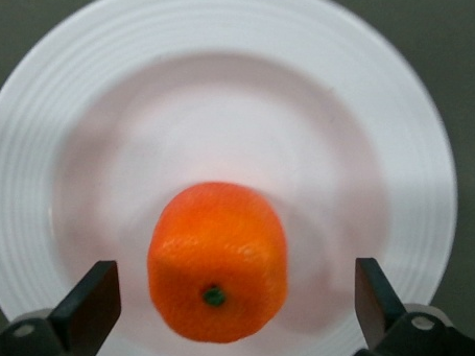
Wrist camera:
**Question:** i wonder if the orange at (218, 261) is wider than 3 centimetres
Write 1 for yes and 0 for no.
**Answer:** 1

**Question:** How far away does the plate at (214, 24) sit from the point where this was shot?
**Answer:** 17.2 centimetres

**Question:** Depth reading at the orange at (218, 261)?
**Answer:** 15.6 centimetres

